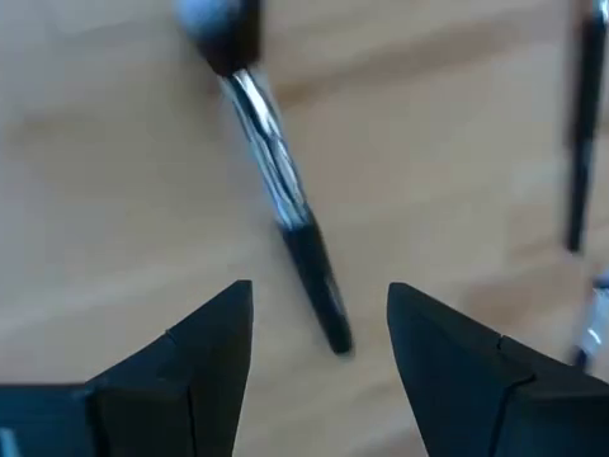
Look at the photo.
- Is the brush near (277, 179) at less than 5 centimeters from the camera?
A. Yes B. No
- B
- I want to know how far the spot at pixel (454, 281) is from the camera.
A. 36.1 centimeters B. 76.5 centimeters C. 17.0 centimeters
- C
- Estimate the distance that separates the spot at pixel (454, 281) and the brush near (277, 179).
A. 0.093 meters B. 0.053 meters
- A
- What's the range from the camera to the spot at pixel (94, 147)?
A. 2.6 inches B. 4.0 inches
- B
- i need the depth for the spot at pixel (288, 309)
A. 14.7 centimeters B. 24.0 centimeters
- A
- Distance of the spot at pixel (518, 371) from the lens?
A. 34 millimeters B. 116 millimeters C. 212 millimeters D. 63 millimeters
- D
